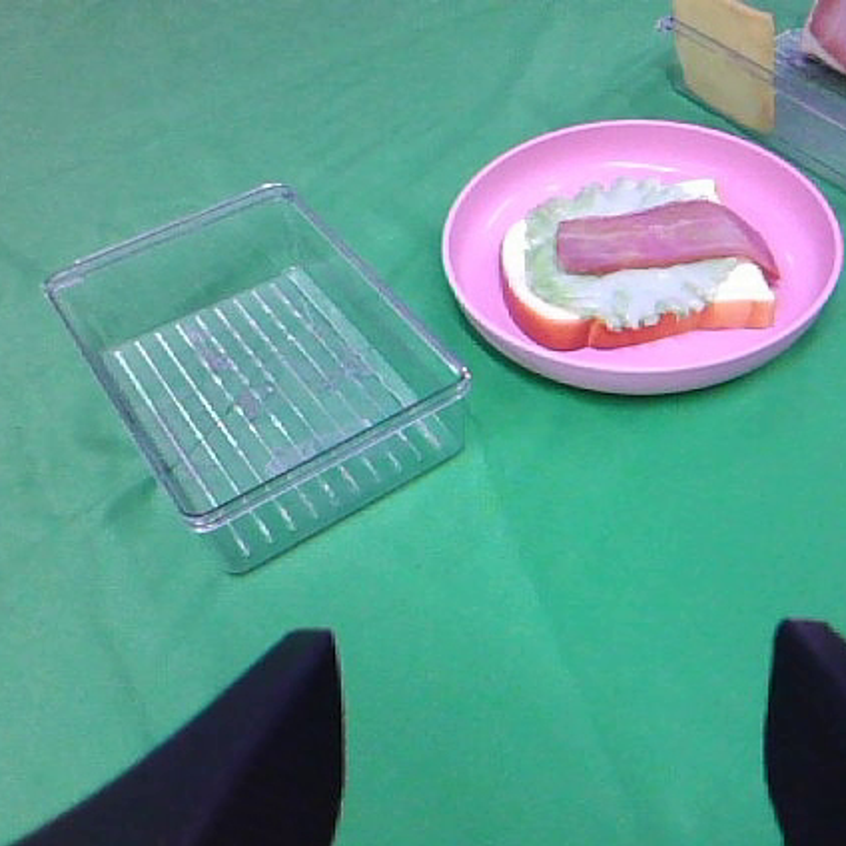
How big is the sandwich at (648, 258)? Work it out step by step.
Actual span ≈ 14.2 cm
Edge pixels: (501, 278), (766, 243)
Span in pixels = √((766 - 501)² + (278 - 243)²) = 267 px
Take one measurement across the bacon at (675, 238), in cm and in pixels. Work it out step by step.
Actual span ≈ 11.0 cm
Edge pixels: (557, 233), (764, 242)
Span in pixels = √((764 - 557)² + (242 - 233)²) = 207 px
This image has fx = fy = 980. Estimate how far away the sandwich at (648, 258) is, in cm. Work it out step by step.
Depth = focal length × actual span / span in pixels = 980 × 14.2 / 267 = 52.1 cm
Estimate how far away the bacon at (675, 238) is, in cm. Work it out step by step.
Depth = focal length × actual span / span in pixels = 980 × 11.0 / 207 = 52.1 cm
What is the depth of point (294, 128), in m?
0.658
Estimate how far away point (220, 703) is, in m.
0.097
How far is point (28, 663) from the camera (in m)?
0.405
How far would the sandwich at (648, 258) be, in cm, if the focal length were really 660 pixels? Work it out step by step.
Depth = focal length × actual span / span in pixels = 660 × 14.2 / 267 = 35.1 cm
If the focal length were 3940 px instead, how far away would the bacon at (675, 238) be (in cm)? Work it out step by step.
Depth = focal length × actual span / span in pixels = 3940 × 11.0 / 207 = 209.4 cm
